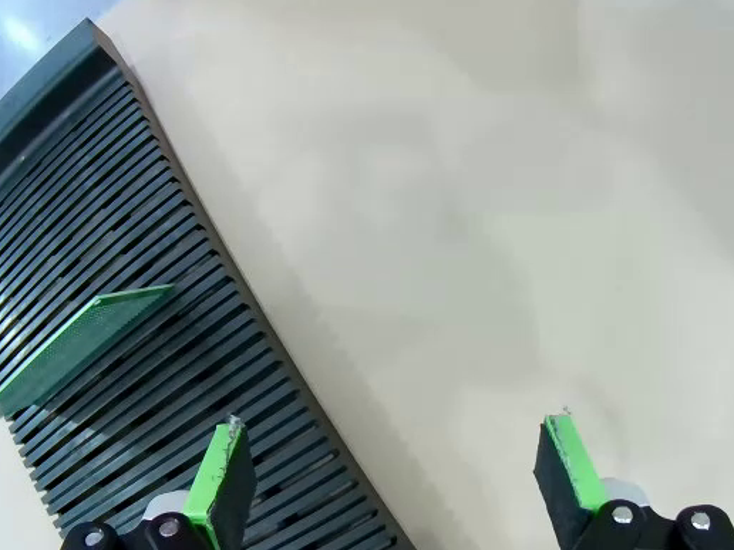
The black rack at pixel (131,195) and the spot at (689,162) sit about 0.30 metres from each other.
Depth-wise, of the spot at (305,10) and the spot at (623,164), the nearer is the spot at (623,164).
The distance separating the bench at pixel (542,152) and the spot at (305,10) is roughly 0.16 metres.
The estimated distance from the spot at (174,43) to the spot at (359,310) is 0.21 metres.
